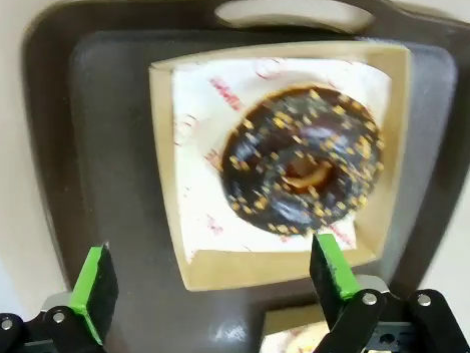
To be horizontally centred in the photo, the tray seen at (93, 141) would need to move right.
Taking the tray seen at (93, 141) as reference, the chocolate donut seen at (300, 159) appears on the right side in the photo.
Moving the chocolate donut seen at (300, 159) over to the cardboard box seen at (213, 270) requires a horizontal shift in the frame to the left.
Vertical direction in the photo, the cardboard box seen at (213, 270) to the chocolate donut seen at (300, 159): up.
